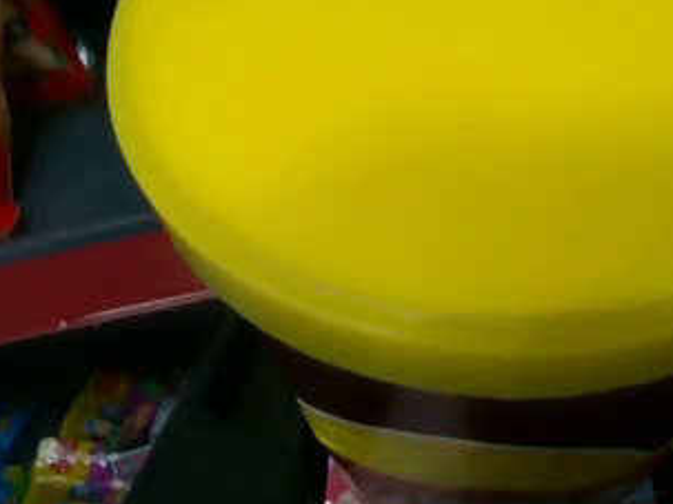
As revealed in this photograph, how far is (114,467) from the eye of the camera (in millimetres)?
747

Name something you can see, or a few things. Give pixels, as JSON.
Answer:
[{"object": "held can", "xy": [511, 83]}]

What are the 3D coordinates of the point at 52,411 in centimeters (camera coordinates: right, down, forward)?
(-31.1, 17.7, 85.0)

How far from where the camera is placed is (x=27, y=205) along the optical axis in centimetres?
40.1

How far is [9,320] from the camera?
0.369m

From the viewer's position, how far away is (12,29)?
486mm

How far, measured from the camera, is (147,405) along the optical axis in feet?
2.694

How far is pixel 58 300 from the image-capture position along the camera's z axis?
35.9 centimetres

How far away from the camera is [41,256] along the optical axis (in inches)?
14.11

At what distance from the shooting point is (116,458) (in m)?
0.749

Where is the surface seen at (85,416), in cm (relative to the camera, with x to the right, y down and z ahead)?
(-26.6, 17.6, 82.0)
